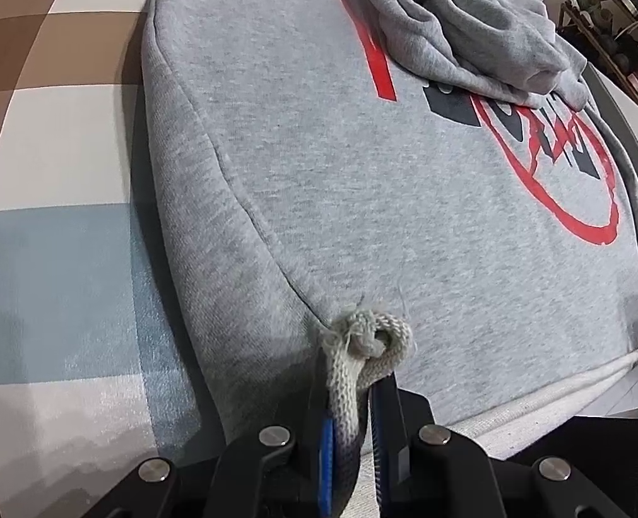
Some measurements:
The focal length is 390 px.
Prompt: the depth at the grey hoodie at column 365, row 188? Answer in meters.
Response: 0.154 m

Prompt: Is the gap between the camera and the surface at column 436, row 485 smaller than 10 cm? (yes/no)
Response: yes

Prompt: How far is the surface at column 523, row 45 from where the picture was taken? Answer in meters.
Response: 0.189 m

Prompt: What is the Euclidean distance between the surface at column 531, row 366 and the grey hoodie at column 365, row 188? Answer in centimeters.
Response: 11.5 cm

